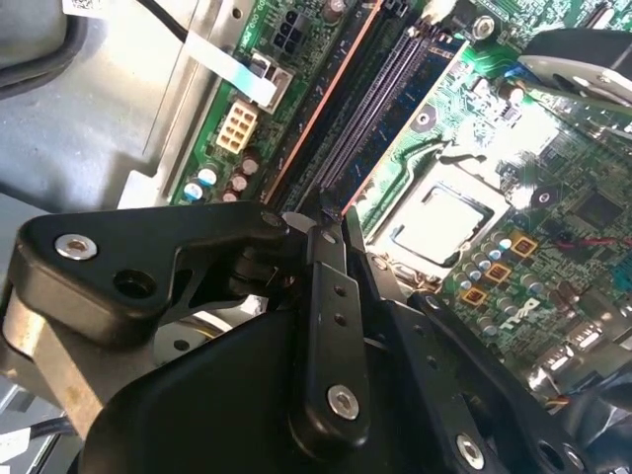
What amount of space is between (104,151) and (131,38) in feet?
0.181

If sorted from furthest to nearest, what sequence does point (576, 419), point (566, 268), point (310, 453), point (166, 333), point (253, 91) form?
point (166, 333) → point (566, 268) → point (576, 419) → point (253, 91) → point (310, 453)

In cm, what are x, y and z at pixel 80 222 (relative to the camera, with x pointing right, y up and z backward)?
(-4.6, 0.3, -7.6)

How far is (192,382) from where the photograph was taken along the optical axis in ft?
0.204

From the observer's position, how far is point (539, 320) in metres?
0.231

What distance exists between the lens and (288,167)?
160 mm

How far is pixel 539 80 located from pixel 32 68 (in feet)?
0.649

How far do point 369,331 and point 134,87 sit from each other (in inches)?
5.92

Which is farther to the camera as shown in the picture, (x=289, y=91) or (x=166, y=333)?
(x=166, y=333)

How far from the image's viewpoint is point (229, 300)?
10.6 cm

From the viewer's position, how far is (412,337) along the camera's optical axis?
0.088 m

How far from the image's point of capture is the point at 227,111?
0.529ft

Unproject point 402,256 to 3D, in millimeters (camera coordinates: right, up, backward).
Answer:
(45, -10, -199)

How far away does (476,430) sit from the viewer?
6.9cm

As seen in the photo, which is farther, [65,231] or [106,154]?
[106,154]

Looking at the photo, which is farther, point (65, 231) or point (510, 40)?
point (510, 40)

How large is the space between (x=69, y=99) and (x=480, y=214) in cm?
19.8

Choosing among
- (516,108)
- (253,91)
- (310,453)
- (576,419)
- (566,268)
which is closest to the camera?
(310,453)

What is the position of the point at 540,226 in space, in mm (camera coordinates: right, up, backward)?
(115, 5, -197)

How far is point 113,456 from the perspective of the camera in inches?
1.92

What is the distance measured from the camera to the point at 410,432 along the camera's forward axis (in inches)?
2.74

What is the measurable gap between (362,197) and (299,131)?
0.164 ft

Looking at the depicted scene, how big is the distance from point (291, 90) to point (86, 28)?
8.8 centimetres
